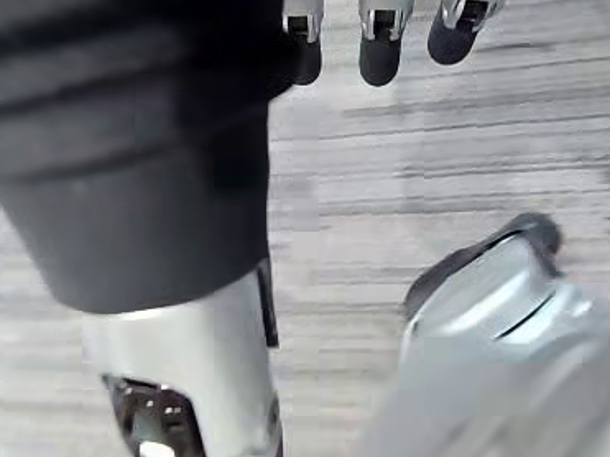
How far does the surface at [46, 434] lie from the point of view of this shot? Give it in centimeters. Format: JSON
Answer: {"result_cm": 76.0}
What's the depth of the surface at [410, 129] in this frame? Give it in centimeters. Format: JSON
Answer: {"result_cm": 62.0}
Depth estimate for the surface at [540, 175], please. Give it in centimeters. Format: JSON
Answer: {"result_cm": 58.3}
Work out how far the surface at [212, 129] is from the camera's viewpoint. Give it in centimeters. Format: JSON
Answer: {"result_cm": 4.4}
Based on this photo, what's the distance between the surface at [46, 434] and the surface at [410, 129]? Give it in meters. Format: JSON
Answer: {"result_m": 0.685}
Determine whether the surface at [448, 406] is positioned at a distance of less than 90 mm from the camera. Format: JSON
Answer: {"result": false}
